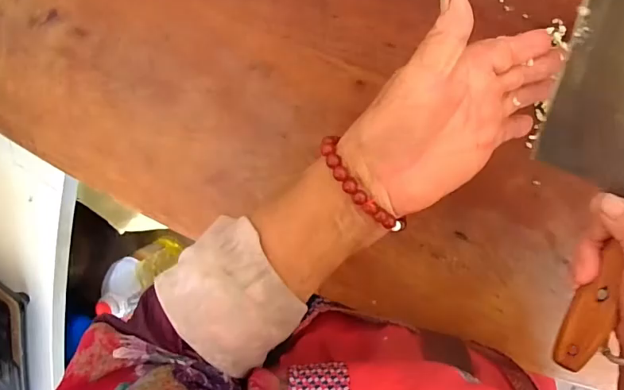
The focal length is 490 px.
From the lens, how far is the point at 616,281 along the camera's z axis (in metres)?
0.233

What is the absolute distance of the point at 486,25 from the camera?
0.337 m

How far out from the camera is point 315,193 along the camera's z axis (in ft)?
0.854

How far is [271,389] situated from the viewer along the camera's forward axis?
26.7cm

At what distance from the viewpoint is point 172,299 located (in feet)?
0.880

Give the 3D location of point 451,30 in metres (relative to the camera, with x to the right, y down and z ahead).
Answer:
(0.065, -0.081, 0.221)

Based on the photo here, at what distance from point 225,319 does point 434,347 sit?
17.1 cm

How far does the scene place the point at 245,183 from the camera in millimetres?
420

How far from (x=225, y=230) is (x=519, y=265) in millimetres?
241

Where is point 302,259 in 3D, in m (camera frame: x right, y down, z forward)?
(-0.006, 0.035, 0.265)

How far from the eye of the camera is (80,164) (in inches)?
18.49

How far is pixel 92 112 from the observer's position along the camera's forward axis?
1.478 ft

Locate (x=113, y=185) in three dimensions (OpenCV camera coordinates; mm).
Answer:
(-201, -9, 462)

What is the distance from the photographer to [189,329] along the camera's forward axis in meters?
0.261
